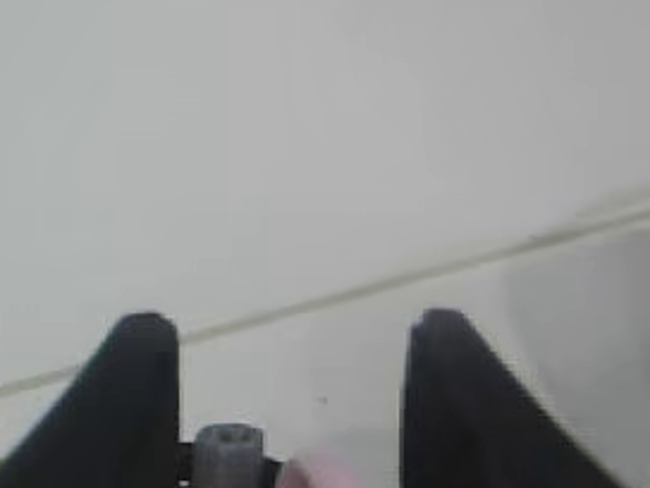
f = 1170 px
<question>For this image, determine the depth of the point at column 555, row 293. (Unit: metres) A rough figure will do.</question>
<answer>0.40 metres</answer>
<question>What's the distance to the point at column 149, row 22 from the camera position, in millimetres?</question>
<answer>510 millimetres</answer>
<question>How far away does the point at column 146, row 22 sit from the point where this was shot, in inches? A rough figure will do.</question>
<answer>20 inches</answer>
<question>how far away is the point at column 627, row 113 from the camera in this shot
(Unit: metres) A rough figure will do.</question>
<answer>0.48 metres</answer>
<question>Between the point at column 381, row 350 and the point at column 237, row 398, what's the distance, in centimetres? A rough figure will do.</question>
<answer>5 centimetres</answer>
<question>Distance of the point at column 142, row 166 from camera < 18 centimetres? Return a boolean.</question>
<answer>False</answer>
